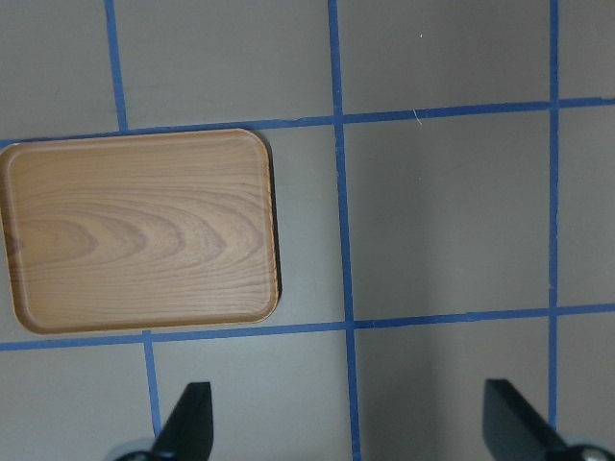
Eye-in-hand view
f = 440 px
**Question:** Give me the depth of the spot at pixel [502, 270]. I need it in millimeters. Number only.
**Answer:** 519

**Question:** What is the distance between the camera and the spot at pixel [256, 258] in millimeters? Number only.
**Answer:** 516

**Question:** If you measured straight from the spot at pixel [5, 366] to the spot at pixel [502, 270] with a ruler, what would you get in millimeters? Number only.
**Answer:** 604

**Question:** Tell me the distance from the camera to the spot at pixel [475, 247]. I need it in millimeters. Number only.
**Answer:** 515

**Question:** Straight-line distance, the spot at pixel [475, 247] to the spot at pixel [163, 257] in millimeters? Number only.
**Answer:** 361

